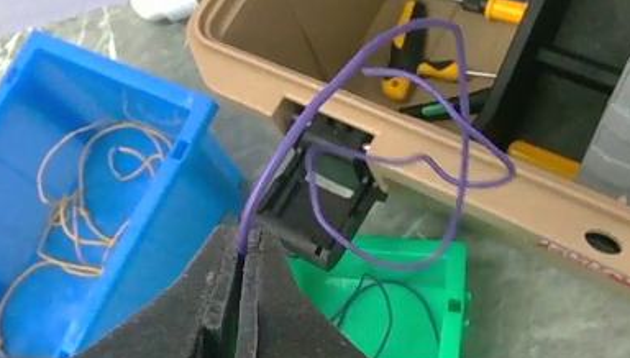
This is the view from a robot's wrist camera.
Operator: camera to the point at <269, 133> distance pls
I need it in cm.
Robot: about 52.8 cm
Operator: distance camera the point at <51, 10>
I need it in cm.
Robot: about 61.0 cm
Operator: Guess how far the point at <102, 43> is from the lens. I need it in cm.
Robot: about 59.5 cm
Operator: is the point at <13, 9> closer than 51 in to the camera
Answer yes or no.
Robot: yes
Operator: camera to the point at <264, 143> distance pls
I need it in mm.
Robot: about 524 mm
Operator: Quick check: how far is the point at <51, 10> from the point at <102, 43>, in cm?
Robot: about 6.2 cm
